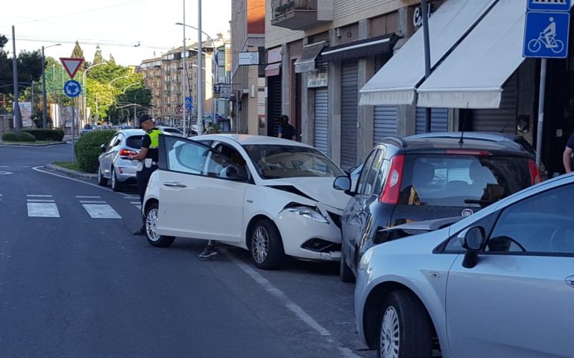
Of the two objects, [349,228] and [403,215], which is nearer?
[403,215]

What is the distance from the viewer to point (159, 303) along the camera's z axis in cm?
783

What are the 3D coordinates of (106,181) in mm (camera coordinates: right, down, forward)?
(-5146, 74, 22438)

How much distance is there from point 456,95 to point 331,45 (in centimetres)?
1178

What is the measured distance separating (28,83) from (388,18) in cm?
6164

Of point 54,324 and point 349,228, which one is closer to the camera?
point 54,324

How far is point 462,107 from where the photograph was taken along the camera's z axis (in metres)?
11.5

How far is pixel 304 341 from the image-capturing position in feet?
21.6

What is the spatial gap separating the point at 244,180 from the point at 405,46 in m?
7.87

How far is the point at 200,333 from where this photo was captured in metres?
6.76

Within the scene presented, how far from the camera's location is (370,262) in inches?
220

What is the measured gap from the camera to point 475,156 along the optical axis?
6.86 m

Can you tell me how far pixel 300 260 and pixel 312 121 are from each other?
15.4m

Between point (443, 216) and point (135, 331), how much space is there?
9.28 ft

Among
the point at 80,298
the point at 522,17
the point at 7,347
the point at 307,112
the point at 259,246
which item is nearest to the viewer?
the point at 7,347

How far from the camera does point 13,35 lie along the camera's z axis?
169ft

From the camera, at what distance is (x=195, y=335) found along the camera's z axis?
6.68m

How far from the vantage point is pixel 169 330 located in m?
6.84

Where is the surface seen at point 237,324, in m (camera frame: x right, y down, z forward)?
(-0.45, 1.31, 7.10)

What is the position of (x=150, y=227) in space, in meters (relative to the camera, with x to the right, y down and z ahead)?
(-1.98, 0.70, 11.48)

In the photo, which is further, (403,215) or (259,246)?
(259,246)

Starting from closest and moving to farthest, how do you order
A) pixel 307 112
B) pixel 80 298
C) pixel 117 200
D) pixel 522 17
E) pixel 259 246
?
pixel 80 298
pixel 259 246
pixel 522 17
pixel 117 200
pixel 307 112

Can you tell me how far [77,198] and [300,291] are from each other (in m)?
11.1
